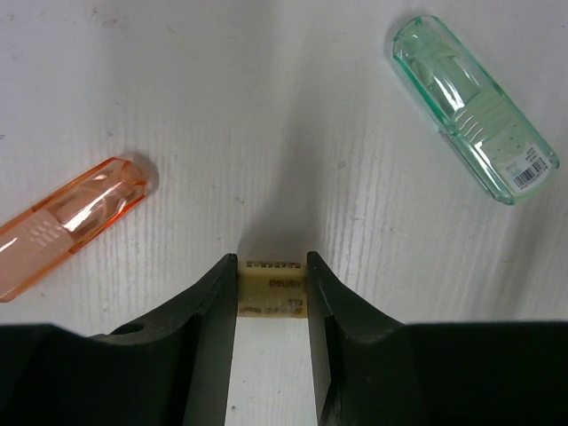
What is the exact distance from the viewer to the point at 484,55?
13.6 centimetres

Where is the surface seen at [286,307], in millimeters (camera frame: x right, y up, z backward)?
(0, -37, -143)

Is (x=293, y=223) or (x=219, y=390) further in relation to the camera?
(x=293, y=223)

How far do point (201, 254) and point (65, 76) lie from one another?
88mm

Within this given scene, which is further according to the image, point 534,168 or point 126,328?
point 534,168

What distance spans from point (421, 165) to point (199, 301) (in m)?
0.107

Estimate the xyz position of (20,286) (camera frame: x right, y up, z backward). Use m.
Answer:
(-0.111, -0.029, -0.145)

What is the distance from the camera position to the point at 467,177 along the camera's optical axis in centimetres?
15.0

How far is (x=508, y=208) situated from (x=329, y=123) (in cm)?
8.9

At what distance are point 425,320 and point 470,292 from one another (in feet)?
0.083

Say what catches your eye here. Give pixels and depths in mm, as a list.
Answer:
- orange tube (71, 216): 137 mm
- eraser (273, 288): 142 mm

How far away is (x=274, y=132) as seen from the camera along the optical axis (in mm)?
142

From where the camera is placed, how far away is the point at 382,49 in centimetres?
13.4

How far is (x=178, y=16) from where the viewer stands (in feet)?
0.424

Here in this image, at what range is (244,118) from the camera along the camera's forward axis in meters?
0.140

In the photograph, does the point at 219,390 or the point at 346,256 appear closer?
the point at 219,390

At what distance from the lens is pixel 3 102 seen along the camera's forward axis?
0.444 feet

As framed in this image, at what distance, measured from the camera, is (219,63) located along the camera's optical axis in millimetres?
134
